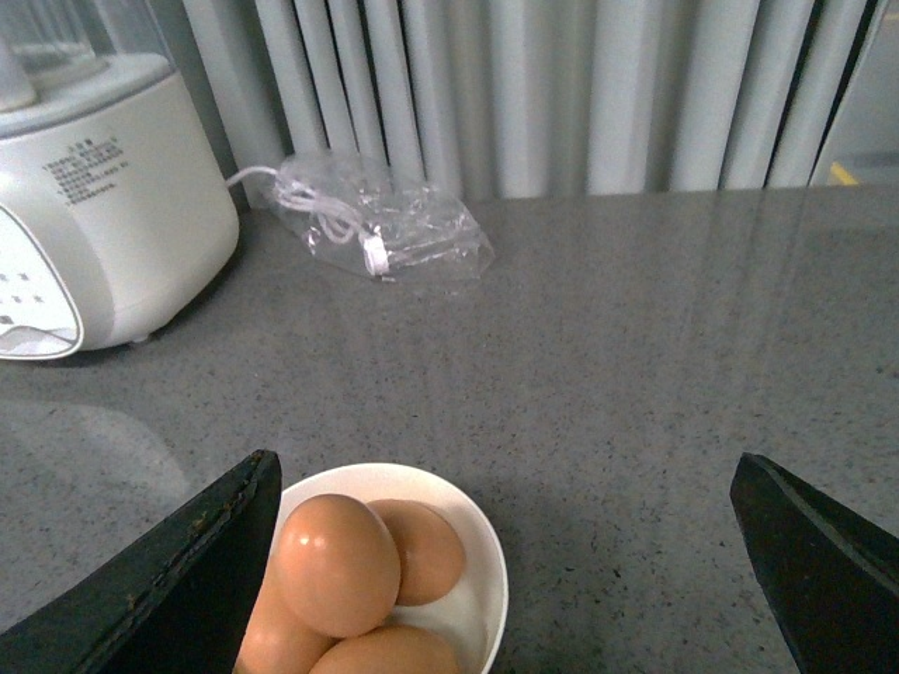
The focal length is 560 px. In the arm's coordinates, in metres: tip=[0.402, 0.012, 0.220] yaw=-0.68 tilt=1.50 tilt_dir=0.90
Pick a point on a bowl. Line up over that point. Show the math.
Bowl: at (486, 560)
Spot straight below the gripper: below the picture
Gap right in the picture: about -0.009 m
Gap up in the picture: about 0.065 m
Picture right, in the arm's axes = (cos(yaw), sin(yaw)) = (cos(-0.68), sin(-0.68)) = (0.778, -0.629)
Picture up, in the arm's axes = (-sin(yaw), cos(yaw)) = (0.629, 0.778)
Move = gap right * picture right + gap up * picture up = -0.009 * (0.778, -0.629) + 0.065 * (0.629, 0.778) = (0.034, 0.056) m
New position = tip + move = (0.402, 0.012) + (0.034, 0.056) = (0.436, 0.068) m
Length of the move = sqrt(0.034^2 + 0.056^2) = 0.066 m
Lined up before the move (within 0.02 m)? 0.066 >= 0.02, so no
